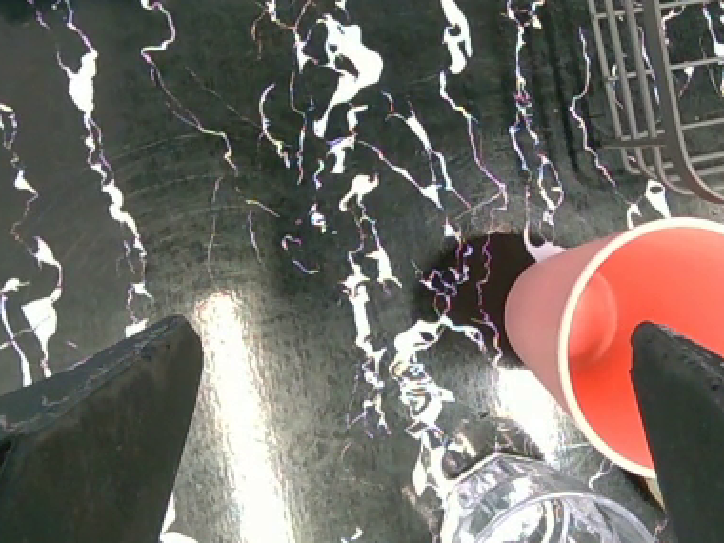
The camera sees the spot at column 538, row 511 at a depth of 367 millimeters.
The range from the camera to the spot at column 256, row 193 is 358 millimeters.
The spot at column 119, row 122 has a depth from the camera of 354 millimeters.
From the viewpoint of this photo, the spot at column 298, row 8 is 356 millimeters away.
